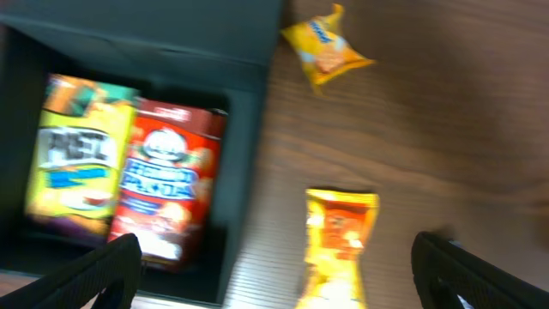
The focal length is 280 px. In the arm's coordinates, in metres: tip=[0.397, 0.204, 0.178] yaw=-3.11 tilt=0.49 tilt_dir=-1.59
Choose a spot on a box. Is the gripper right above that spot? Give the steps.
Box: pixel (191, 56)
Where the gripper would land: (267, 198)
Offset right in the picture ≈ -0.057 m
Offset up in the picture ≈ 0.112 m
Picture right, in the arm's axes = (cos(yaw), sin(yaw)) = (cos(-3.11), sin(-3.11)) = (-1.000, -0.032)
Picture up, in the arm's axes = (-sin(yaw), cos(yaw)) = (0.032, -1.000)
Move = offset right × picture right + offset up × picture up = -0.057 × (-1.000, -0.032) + 0.112 × (0.032, -1.000) = (0.061, -0.110) m
Goal = tip + move = (0.397, 0.204) + (0.061, -0.110) = (0.458, 0.094) m
Length of the move = √(0.061² + (-0.110)²) = 0.126 m
Lined up (within 0.02 m)? 0.126 ≥ 0.02, so no
